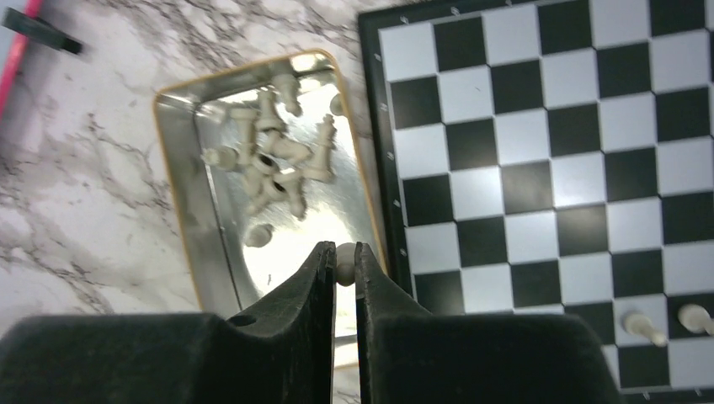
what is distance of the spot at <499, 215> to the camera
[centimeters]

23.6 cm

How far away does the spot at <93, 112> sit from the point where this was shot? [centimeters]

27.4 cm

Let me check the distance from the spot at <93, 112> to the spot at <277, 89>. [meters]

0.148 m

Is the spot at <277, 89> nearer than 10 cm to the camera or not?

Nope

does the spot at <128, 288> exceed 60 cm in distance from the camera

Nope

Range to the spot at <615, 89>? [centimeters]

22.1 cm

